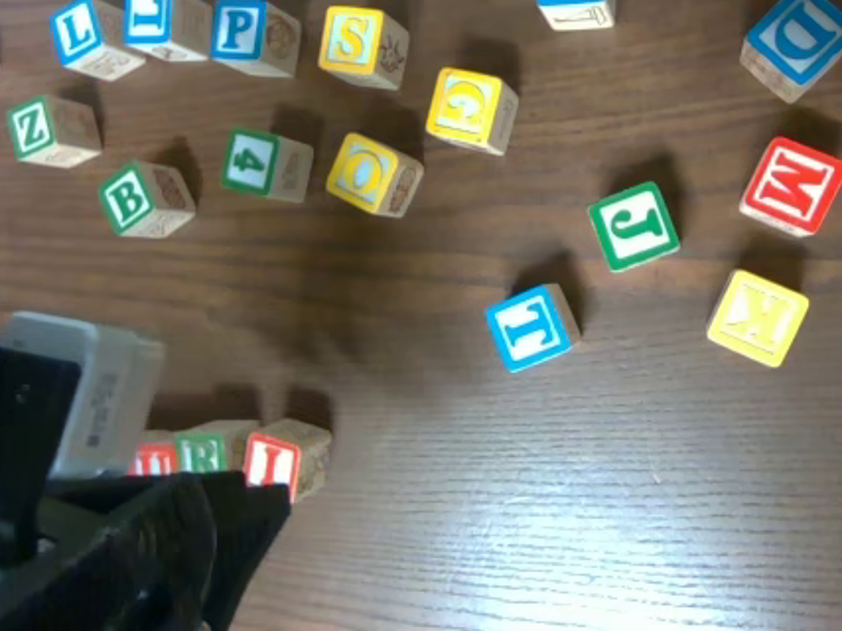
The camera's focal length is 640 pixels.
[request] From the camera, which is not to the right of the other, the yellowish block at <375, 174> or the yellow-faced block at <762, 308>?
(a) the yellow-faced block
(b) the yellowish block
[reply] b
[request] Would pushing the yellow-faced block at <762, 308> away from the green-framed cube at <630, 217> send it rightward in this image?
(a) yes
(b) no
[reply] a
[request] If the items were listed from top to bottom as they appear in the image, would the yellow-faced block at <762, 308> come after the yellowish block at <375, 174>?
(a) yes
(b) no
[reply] a
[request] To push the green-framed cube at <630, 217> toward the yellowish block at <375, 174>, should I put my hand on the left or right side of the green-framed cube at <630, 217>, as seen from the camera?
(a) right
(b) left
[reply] a
